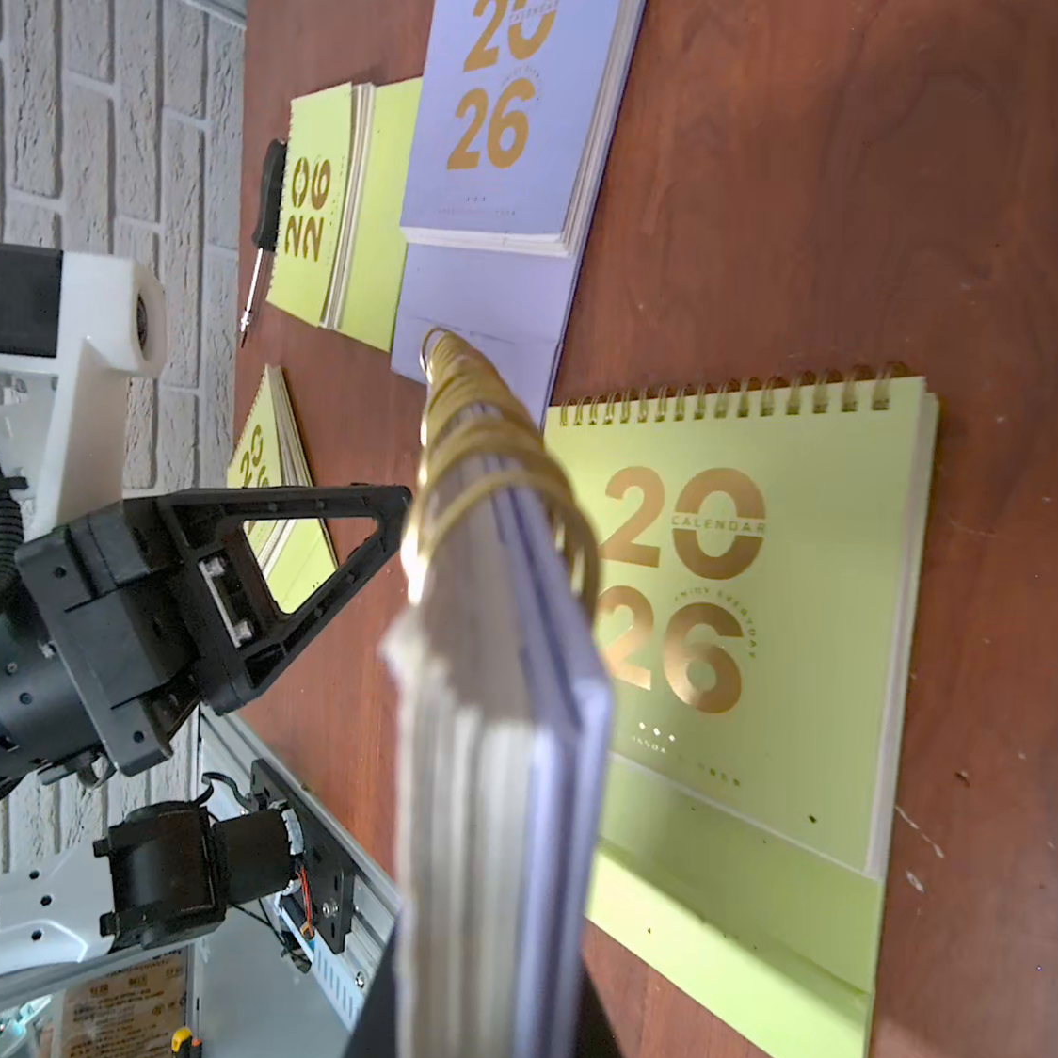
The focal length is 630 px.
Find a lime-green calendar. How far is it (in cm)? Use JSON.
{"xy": [756, 500], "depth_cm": 21.8}
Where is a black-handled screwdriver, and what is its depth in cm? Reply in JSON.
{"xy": [280, 147], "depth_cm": 54.1}
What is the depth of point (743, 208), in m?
0.224
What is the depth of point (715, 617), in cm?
23.0
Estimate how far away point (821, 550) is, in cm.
20.1
